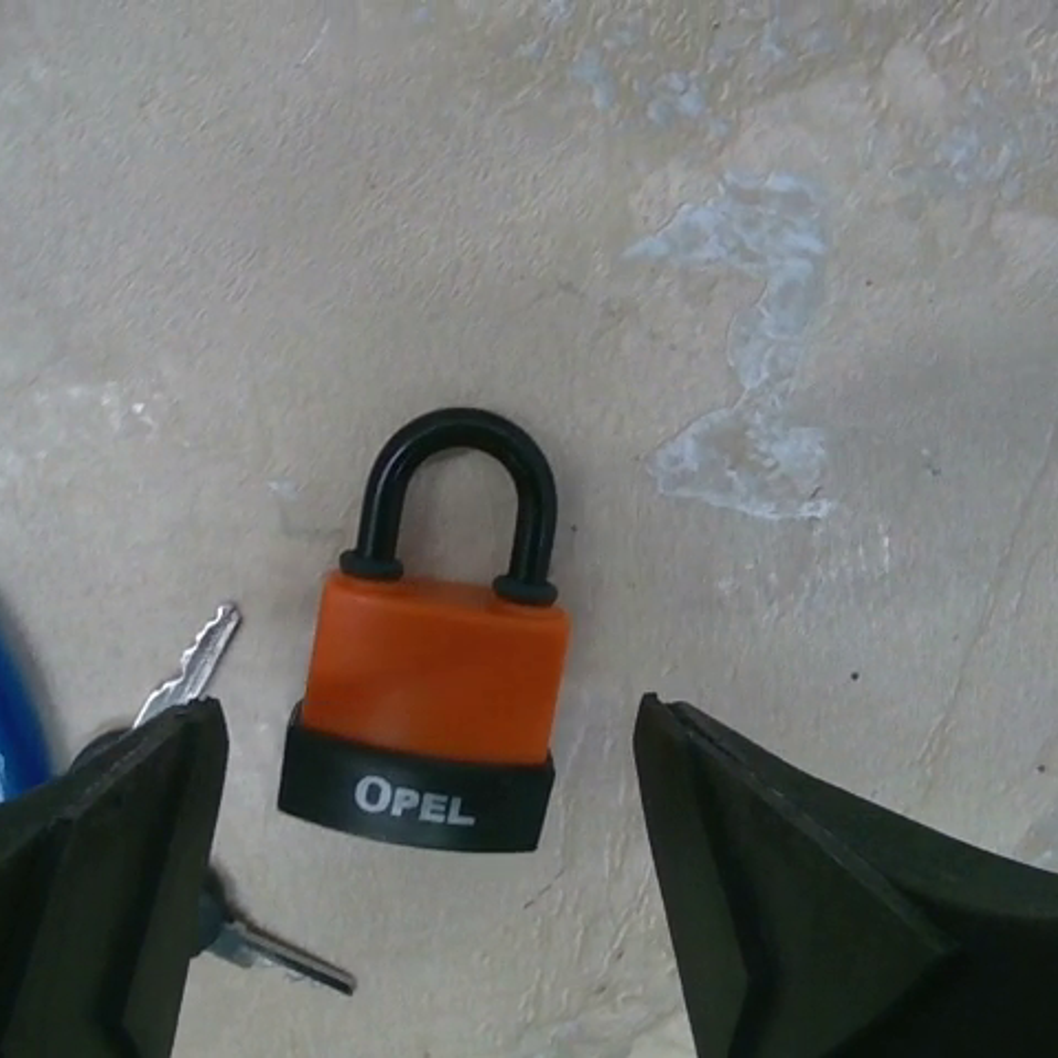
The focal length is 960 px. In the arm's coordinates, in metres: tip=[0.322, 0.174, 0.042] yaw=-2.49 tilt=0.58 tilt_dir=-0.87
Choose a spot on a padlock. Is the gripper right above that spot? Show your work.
Padlock: pixel (417, 770)
Spot straight below the gripper: (435, 692)
Gap right in the image ~ -0.003 m
Gap up in the image ~ -0.013 m
Image right, in the arm's axes = (cos(yaw), sin(yaw)) = (cos(-2.49), sin(-2.49)) = (-0.795, -0.606)
Image up, in the arm's axes = (-sin(yaw), cos(yaw)) = (0.606, -0.795)
Move = gap right * image right + gap up * image up = -0.003 * (-0.795, -0.606) + (-0.013) * (0.606, -0.795) = (-0.005, 0.012) m
Goal = tip + move = (0.322, 0.174) + (-0.005, 0.012) = (0.317, 0.186) m
Distance to move = sqrt((-0.005)**2 + 0.012**2) = 0.013 m
Lined up (within 0.02 m)? 0.013 < 0.02, so yes
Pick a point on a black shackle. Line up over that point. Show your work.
Black shackle: pixel (457, 428)
Spot straight below the gripper: (435, 692)
Gap right in the image ~ 0.003 m
Gap up in the image ~ 0.042 m
Image right, in the arm's axes = (cos(yaw), sin(yaw)) = (cos(-2.49), sin(-2.49)) = (-0.795, -0.606)
Image up, in the arm's axes = (-sin(yaw), cos(yaw)) = (0.606, -0.795)
Move = gap right * image right + gap up * image up = 0.003 * (-0.795, -0.606) + 0.042 * (0.606, -0.795) = (0.023, -0.035) m
Goal = tip + move = (0.322, 0.174) + (0.023, -0.035) = (0.345, 0.139) m
Distance to move = sqrt(0.023**2 + (-0.035)**2) = 0.042 m
Lined up before moving (within 0.02 m)? 0.042 >= 0.02, so no
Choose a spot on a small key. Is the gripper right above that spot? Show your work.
Small key: pixel (236, 937)
Spot straight below the gripper: (435, 692)
Gap right in the image ~ -0.040 m
Gap up in the image ~ -0.061 m
Image right, in the arm's axes = (cos(yaw), sin(yaw)) = (cos(-2.49), sin(-2.49)) = (-0.795, -0.606)
Image up, in the arm's axes = (-sin(yaw), cos(yaw)) = (0.606, -0.795)
Move = gap right * image right + gap up * image up = -0.040 * (-0.795, -0.606) + (-0.061) * (0.606, -0.795) = (-0.005, 0.073) m
Goal = tip + move = (0.322, 0.174) + (-0.005, 0.073) = (0.317, 0.247) m
Distance to move = sqrt((-0.005)**2 + 0.073**2) = 0.073 m
Lined up (within 0.02 m)? 0.073 >= 0.02, so no
